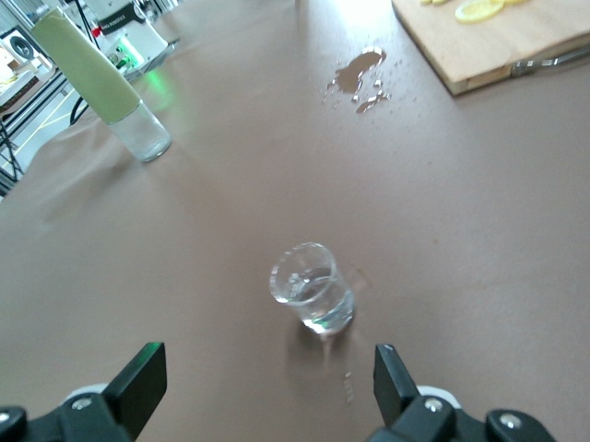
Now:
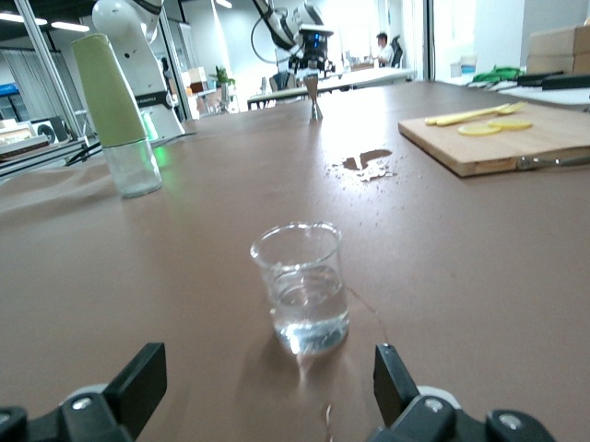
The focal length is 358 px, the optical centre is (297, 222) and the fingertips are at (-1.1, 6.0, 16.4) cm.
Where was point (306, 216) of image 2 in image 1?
[310, 173]
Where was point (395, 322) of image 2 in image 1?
[393, 298]
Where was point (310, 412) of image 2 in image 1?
[334, 380]
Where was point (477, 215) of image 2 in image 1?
[464, 157]
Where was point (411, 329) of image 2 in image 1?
[408, 304]
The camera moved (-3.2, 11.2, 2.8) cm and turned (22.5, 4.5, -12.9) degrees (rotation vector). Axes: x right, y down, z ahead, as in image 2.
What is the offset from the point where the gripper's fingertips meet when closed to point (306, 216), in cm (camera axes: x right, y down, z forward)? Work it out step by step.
Match in image 1: (310, 173)
Lens distortion: small
With the camera's turn undone = (310, 173) rotated by (-22.5, -4.5, 12.9) degrees = (276, 316)
Shift in y = 316 - 216 = 100 px
Pixels from centre = 316 - 222 = 94 px
Depth = (focal length · move down - pixels from centre · move ahead) / shift = (358 · 11.2 - 94 · 2.8) / 100 = (4009.6 - 263.2) / 100 = 3746.4 / 100 = 37.5 cm
Right of the camera = (x - centre x) · depth / focal length = (306 - 297) · 37.5 / 358 = 0.9 cm
Down from the camera = (y - centre y) · depth / focal length = (216 - 222) · 37.5 / 358 = -0.6 cm
Offset = (right, down, depth) - fingertips = (0.9, -0.6, 37.5) - (-1.1, 6.0, 16.4) = (2.0, -6.6, 21.1) cm
Would closing now pinch that exact spot? no
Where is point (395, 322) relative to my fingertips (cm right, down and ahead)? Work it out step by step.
Match in image 1: (393, 298)
Lens distortion: small
With the camera's turn undone = (393, 298) rotated by (-22.5, -4.5, 12.9) degrees = (339, 485)
Shift in y = 485 - 322 = 163 px
Pixels from centre = 485 - 222 = 263 px
Depth = (focal length · move down - pixels from centre · move ahead) / shift = (358 · 11.2 - 263 · 2.8) / 163 = (4009.6 - 736.4) / 163 = 3273.2 / 163 = 20.1 cm
Right of the camera = (x - centre x) · depth / focal length = (395 - 297) · 20.1 / 358 = 5.5 cm
Down from the camera = (y - centre y) · depth / focal length = (322 - 222) · 20.1 / 358 = 5.6 cm
Offset = (right, down, depth) - fingertips = (5.5, 5.6, 20.1) - (-1.1, 6.0, 16.4) = (6.6, -0.4, 3.7) cm
Would closing now pinch that exact spot? no
